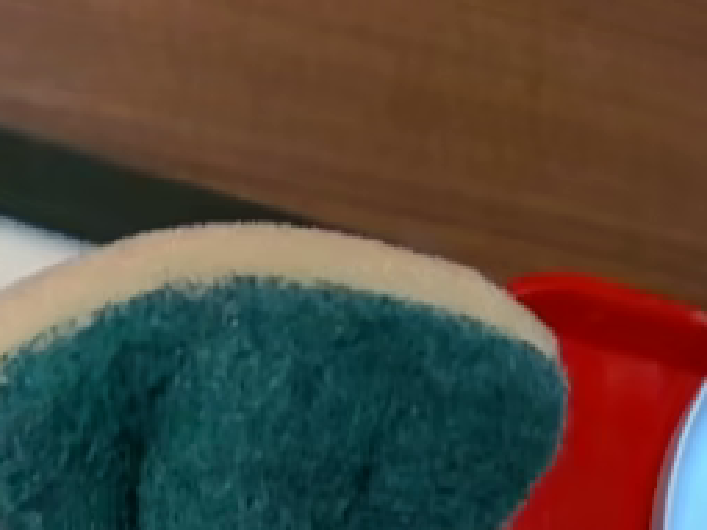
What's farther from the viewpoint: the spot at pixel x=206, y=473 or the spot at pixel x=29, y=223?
the spot at pixel x=29, y=223
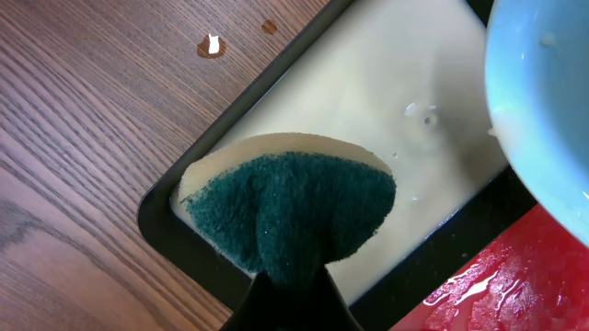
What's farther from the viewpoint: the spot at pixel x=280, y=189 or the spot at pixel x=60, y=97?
the spot at pixel x=60, y=97
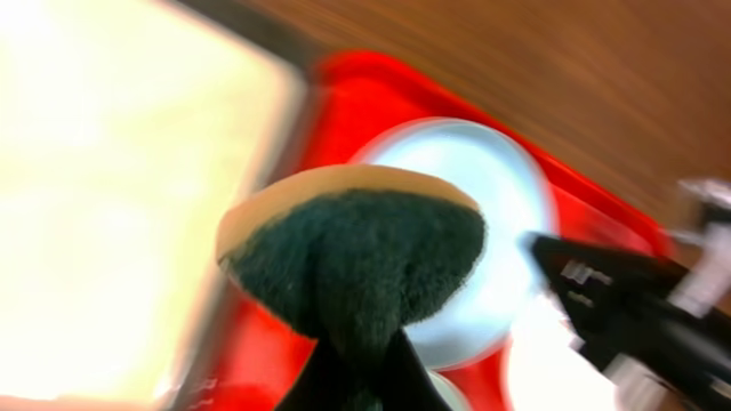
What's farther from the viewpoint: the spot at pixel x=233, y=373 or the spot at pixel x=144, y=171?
the spot at pixel x=233, y=373
